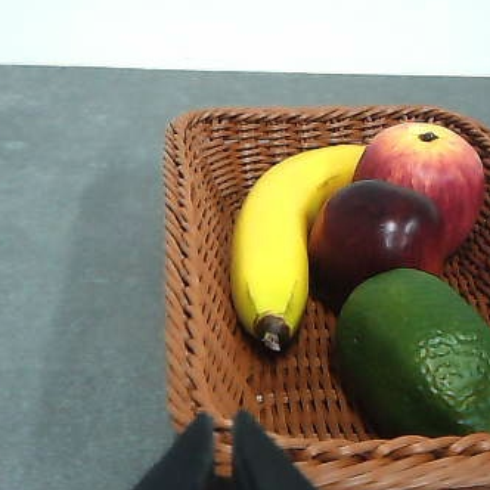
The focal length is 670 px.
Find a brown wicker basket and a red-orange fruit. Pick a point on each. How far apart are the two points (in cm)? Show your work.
Brown wicker basket: pixel (199, 357), depth ≈ 22.2 cm
Red-orange fruit: pixel (421, 167), depth ≈ 33.4 cm
Gap across the image ≈ 13.3 cm
Depth gap = 33.4 − 22.2 = 11.2 cm
Total distance = √(gap across the image² + depth gap²) = √(13.3² + 11.2²) = 17.4 cm
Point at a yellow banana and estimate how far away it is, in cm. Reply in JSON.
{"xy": [275, 239], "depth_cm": 31.6}
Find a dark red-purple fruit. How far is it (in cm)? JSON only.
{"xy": [380, 226], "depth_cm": 29.7}
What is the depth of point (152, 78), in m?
0.674
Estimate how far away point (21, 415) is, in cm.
28.3
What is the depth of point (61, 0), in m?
0.655
